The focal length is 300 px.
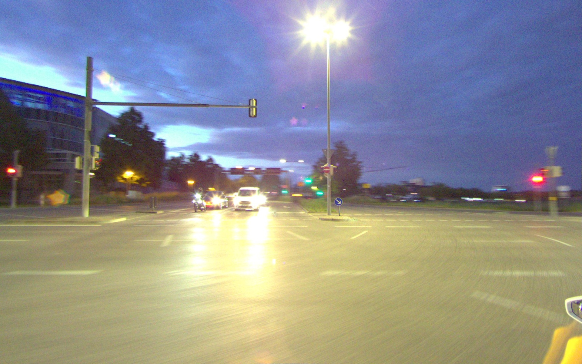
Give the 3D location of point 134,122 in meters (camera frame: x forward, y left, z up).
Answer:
(41.06, 21.81, 8.13)

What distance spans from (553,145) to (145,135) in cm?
4420

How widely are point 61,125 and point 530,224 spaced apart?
55.9m

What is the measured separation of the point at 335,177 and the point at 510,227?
43.3 metres

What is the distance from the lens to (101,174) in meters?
39.6

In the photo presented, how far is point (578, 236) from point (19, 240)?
59.2 ft

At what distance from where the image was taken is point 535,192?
83.4 ft

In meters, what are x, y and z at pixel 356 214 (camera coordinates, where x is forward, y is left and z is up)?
(19.28, -4.12, -1.88)

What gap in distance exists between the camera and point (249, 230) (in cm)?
1140

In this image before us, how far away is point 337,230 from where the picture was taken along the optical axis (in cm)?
1135

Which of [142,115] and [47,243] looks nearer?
[47,243]

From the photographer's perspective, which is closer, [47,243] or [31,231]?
[47,243]

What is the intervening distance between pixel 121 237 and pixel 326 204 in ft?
49.6

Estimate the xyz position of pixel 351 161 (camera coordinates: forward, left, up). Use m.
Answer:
(56.45, -10.93, 4.17)

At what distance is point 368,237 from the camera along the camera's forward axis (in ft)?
32.7

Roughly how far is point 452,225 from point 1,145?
41674 mm

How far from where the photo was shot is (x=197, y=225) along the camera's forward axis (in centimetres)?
1285

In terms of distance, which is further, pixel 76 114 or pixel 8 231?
pixel 76 114

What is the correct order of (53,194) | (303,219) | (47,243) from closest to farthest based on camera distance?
(47,243) < (303,219) < (53,194)

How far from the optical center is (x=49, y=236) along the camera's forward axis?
32.7ft

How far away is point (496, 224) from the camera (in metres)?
13.4

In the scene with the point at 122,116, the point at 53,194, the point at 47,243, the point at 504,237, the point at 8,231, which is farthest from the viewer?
the point at 122,116

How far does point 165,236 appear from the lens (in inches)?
389
